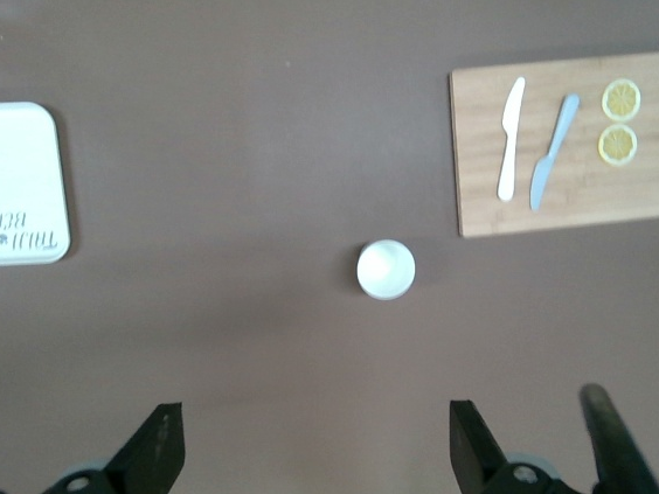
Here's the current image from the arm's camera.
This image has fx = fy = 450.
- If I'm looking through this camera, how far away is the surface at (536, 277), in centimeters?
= 68.2
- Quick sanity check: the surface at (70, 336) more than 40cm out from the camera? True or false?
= True
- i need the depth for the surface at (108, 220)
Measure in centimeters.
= 65.8
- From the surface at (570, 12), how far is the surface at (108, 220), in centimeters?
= 73.1
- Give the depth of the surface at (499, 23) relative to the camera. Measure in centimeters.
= 63.2
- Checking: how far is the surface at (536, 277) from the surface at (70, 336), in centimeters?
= 70.7
